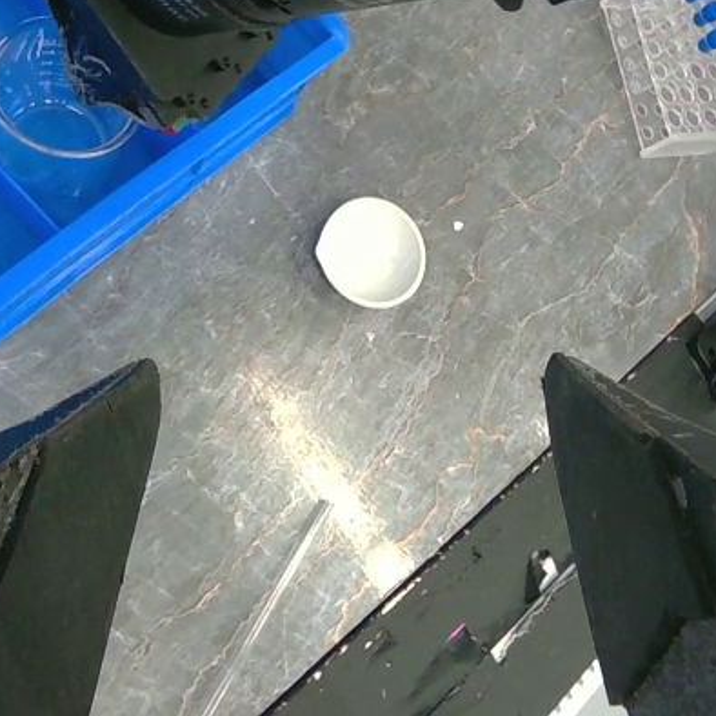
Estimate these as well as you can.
Along the tool axis, the white round dish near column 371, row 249 sits beyond the tool tip by 0.202 m.
Compared with the fingertips, the white round dish sits off to the side by 0.010 m to the right.
